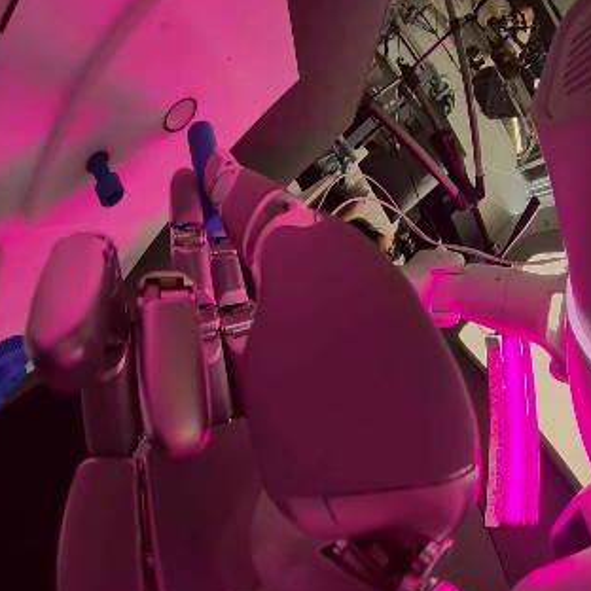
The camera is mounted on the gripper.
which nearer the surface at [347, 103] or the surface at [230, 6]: the surface at [230, 6]
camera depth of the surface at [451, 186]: 58.0 cm
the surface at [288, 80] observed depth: 20.0 cm
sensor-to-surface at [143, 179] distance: 14.6 cm
